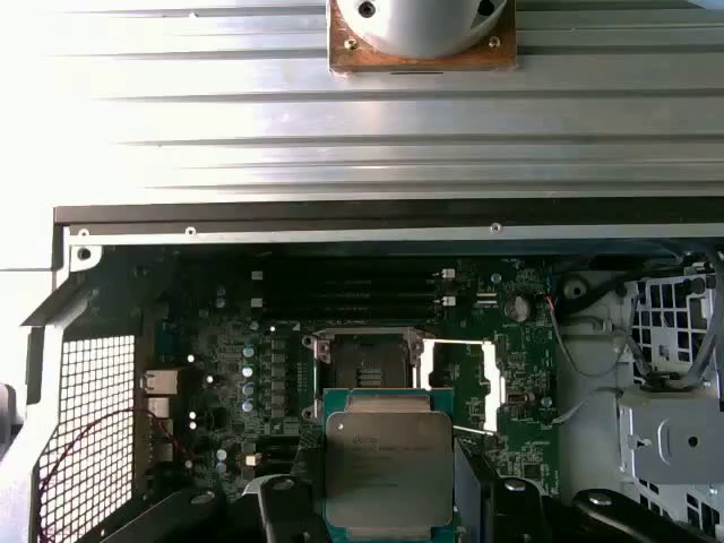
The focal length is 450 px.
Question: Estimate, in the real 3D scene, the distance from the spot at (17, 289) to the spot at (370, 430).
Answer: It's about 17.8 centimeters.

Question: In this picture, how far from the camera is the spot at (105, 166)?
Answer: It's about 37.8 centimeters away.

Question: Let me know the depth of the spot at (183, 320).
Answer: 34.7 centimeters from the camera.

